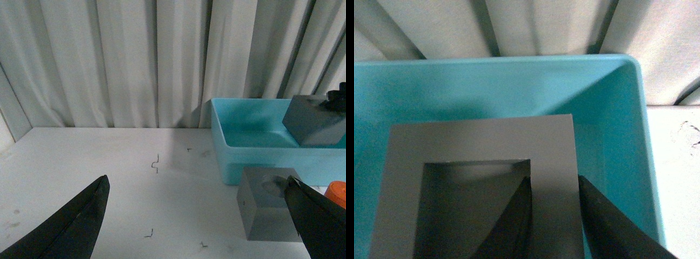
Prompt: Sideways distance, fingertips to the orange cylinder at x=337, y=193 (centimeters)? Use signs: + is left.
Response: -24.3

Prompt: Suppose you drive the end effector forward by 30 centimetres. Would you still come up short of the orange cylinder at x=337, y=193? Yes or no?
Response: No.

